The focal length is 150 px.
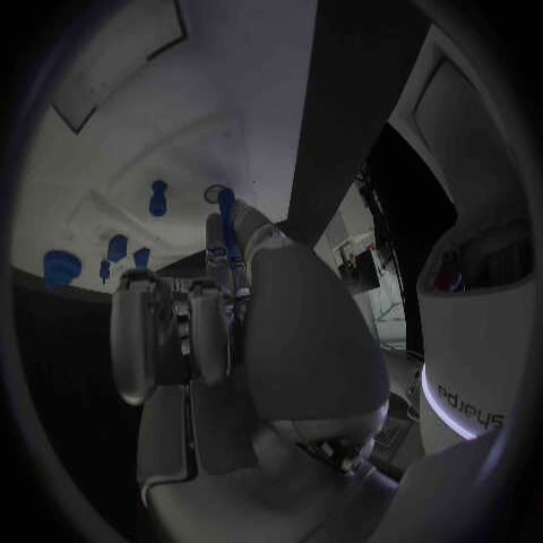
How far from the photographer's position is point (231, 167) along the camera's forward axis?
4.54 inches

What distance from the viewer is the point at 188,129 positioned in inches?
2.87

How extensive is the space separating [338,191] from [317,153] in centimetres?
10.0

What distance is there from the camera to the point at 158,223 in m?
0.134

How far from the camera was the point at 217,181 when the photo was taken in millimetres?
122

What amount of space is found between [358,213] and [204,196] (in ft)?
5.600

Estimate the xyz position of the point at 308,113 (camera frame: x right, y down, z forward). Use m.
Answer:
(0.030, -0.095, 0.092)

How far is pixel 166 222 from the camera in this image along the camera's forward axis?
0.140 metres

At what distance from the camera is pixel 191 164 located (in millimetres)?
96

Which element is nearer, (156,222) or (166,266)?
(156,222)

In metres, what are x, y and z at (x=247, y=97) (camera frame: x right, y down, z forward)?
(-0.013, -0.083, 0.070)

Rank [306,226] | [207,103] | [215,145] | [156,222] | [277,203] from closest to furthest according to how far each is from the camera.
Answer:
[207,103]
[215,145]
[156,222]
[277,203]
[306,226]

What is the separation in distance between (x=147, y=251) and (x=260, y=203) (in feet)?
0.491

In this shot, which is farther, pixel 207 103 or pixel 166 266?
pixel 166 266

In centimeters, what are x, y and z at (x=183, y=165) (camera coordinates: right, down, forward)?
(-6.3, -6.2, 9.4)

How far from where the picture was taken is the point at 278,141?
0.108m

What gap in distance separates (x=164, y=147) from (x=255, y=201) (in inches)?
4.26

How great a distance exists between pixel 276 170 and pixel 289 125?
0.043m

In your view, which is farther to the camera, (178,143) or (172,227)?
(172,227)

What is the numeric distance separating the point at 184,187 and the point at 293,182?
0.378 ft

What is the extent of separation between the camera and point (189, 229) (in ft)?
0.555

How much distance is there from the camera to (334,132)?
114 millimetres

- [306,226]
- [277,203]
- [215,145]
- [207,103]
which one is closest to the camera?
[207,103]
